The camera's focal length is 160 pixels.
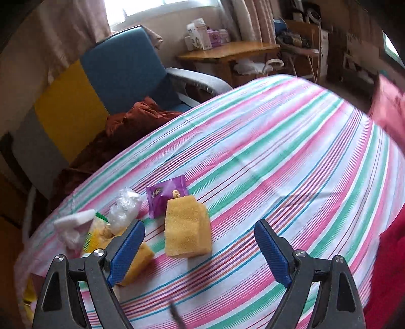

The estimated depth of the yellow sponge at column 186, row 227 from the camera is 14.5 centimeters.
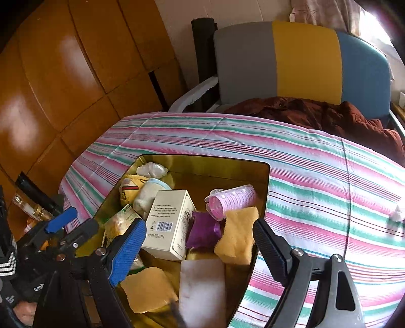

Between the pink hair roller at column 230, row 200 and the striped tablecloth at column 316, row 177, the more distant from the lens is the striped tablecloth.
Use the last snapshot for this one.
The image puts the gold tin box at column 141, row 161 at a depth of 33.5 centimeters.
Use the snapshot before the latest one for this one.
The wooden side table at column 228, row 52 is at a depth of 61.4 centimeters.
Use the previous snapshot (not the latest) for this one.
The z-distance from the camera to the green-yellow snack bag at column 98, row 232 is 20.7 centimeters.
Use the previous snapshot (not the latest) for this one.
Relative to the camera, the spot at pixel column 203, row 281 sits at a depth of 15.4 centimeters.
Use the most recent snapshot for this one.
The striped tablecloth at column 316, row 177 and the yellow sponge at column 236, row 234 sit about 20.1 centimeters from each other.
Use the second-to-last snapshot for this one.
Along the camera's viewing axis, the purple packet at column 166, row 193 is 20.6 centimeters out.
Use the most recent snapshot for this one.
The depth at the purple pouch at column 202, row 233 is 19.7 centimeters.
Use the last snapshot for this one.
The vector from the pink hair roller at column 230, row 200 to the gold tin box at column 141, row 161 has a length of 23.2 centimeters.
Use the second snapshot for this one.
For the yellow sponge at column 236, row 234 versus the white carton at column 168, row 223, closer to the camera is the yellow sponge.
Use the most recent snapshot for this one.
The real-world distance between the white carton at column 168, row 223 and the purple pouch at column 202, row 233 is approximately 4.6 centimeters.
